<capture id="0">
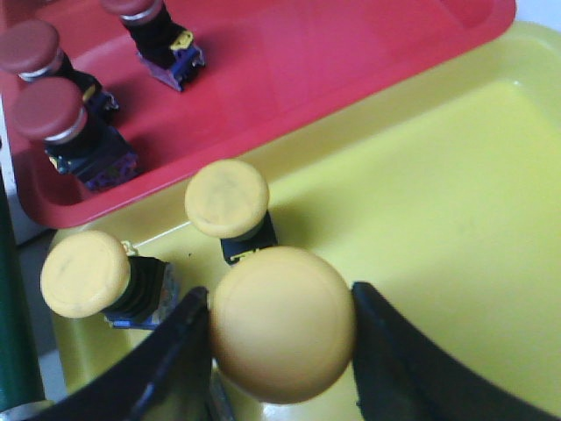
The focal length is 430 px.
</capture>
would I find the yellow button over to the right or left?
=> left
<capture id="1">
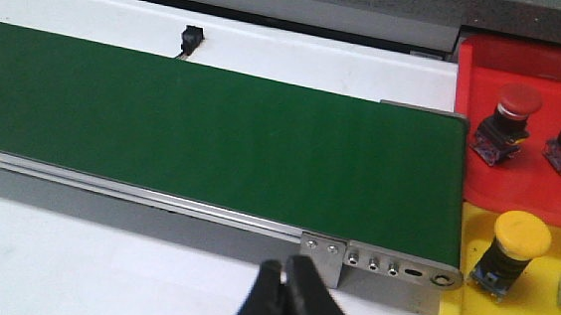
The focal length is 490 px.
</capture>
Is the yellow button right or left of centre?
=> right
